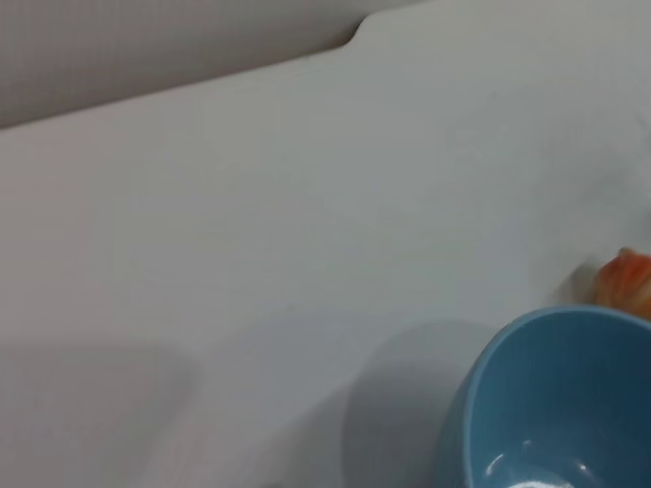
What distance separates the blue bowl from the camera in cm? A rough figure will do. 26cm.
